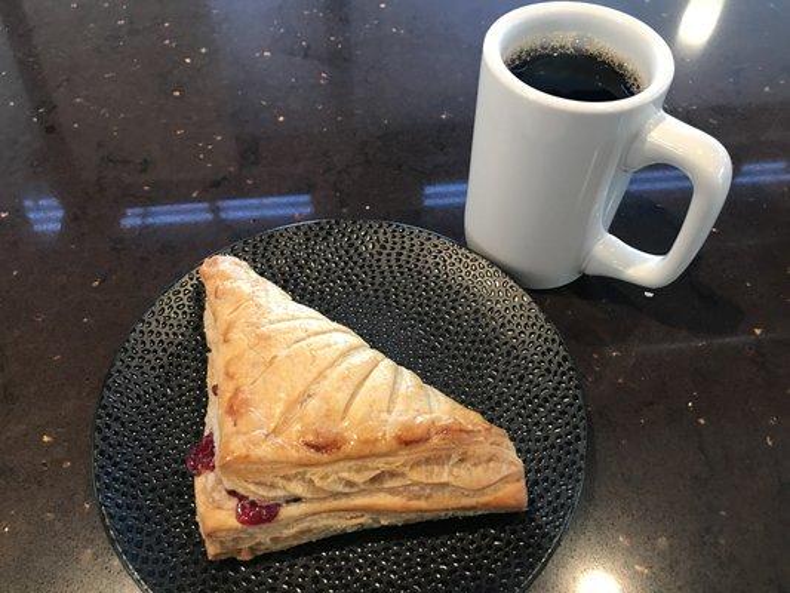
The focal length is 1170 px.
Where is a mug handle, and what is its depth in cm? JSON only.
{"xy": [698, 214], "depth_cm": 46.9}
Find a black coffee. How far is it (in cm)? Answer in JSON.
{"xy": [574, 73], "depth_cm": 48.2}
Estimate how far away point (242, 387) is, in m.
0.448
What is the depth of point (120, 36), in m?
0.669
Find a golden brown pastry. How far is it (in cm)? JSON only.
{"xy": [326, 429], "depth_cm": 43.7}
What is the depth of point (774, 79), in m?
0.654
